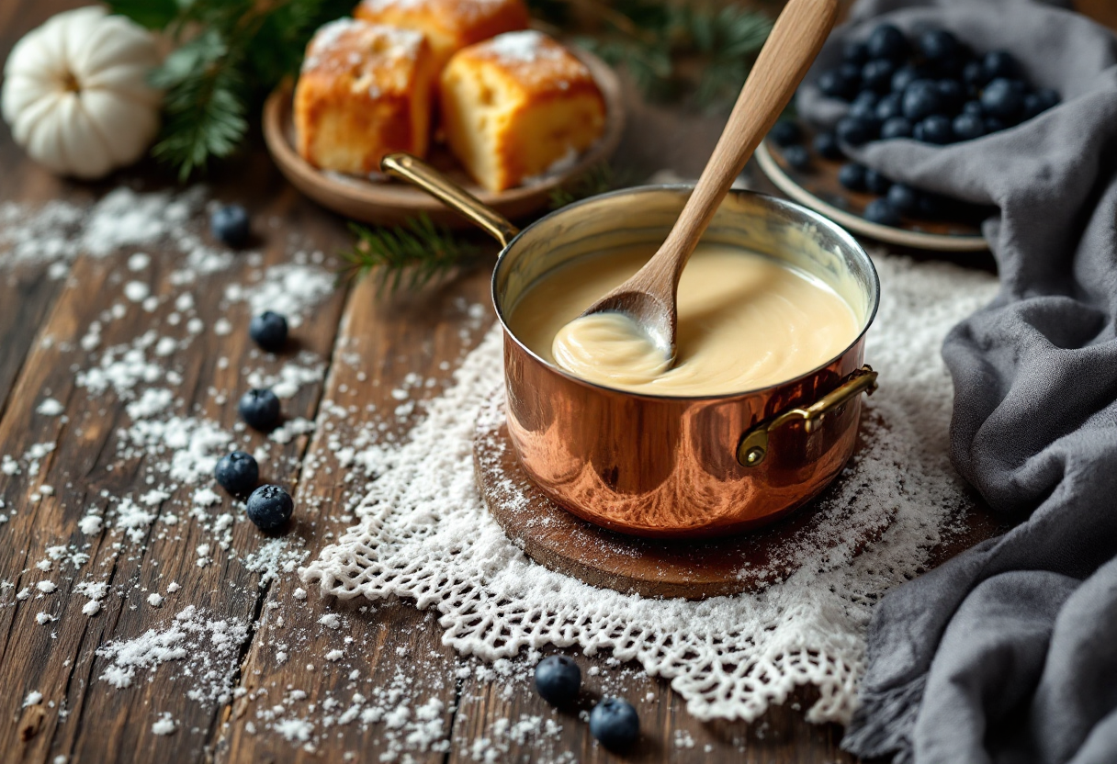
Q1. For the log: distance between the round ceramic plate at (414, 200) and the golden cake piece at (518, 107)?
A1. 6.7 centimetres

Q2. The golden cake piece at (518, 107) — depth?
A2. 76.2 centimetres

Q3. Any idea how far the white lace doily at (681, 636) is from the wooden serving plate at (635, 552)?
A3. 3.8 centimetres

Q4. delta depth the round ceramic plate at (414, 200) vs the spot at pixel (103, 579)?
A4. 14.7 centimetres

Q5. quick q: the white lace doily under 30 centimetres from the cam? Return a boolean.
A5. False

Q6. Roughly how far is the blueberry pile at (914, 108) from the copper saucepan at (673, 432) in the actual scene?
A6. 27.4 centimetres

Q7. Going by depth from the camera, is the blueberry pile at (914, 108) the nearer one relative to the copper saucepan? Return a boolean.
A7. False

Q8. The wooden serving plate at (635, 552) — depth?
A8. 61.5 centimetres

